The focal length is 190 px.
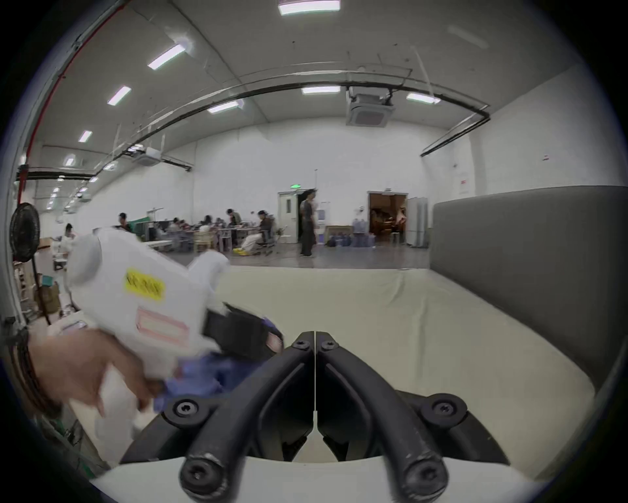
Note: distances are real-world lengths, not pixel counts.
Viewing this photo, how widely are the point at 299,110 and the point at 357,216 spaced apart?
484.1 cm

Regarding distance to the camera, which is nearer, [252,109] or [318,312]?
[318,312]

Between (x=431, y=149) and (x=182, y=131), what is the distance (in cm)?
1048.2

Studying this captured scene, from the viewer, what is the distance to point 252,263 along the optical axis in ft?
13.01

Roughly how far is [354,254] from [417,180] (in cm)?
442.8

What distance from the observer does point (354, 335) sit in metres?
0.54

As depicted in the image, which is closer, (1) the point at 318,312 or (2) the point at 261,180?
(1) the point at 318,312

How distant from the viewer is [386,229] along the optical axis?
7316 millimetres

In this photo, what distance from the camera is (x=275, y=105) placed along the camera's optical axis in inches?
215.89

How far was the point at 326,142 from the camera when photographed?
21.801 feet

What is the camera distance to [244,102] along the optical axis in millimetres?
4519

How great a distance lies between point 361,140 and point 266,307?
7691 mm

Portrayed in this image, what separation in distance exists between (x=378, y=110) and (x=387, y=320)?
4.22m

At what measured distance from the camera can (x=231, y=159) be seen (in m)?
7.09

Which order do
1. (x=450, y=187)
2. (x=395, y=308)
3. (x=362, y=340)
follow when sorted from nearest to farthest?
(x=362, y=340)
(x=395, y=308)
(x=450, y=187)

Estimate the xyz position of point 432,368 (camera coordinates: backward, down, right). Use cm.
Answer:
(-34.1, 29.0, 29.7)

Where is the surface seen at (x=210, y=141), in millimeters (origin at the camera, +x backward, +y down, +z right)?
(-7030, -5303, -4978)

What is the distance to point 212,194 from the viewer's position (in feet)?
24.19

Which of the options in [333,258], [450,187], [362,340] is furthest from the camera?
[450,187]

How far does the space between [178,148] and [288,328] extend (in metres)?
11.33

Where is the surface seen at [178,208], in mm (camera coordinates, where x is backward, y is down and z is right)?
(-7608, -2154, -6805)

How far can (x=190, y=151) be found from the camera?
717.4 cm

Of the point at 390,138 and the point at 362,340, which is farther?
the point at 390,138
